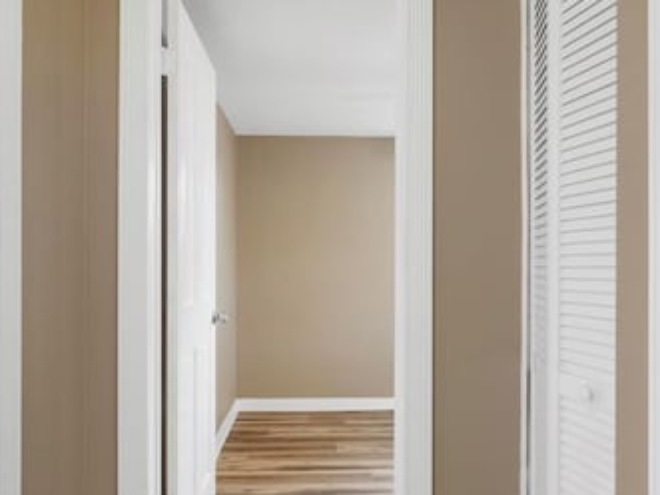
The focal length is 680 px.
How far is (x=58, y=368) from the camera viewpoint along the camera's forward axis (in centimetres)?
194

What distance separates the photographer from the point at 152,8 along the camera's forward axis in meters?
2.09

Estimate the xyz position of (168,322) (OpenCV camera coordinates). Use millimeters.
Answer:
(-534, 250, 2214)

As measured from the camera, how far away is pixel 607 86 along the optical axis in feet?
4.84

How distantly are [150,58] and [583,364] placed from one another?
4.94ft

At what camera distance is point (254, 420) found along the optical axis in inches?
205

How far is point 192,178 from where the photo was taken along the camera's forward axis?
255cm

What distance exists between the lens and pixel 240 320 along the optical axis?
5.59 meters

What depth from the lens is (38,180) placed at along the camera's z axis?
6.25 feet

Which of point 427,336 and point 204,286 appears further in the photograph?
point 204,286

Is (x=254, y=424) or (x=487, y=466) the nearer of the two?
(x=487, y=466)

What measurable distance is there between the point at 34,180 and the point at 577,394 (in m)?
1.54

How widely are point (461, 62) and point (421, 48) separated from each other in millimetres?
133

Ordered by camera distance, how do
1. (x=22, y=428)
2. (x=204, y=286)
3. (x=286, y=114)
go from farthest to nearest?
(x=286, y=114) → (x=204, y=286) → (x=22, y=428)

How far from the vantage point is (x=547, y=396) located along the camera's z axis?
1.84m

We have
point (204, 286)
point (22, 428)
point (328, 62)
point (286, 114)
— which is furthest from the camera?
point (286, 114)

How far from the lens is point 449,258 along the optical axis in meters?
2.09

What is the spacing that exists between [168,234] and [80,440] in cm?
70

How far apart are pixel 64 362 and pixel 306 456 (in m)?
2.52

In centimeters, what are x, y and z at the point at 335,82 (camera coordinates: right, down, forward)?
(3, -97, 410)

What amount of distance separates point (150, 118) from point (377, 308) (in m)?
3.89

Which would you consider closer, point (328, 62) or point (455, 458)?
point (455, 458)

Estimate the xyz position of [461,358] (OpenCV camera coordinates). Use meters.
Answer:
(0.41, 0.35, 2.08)
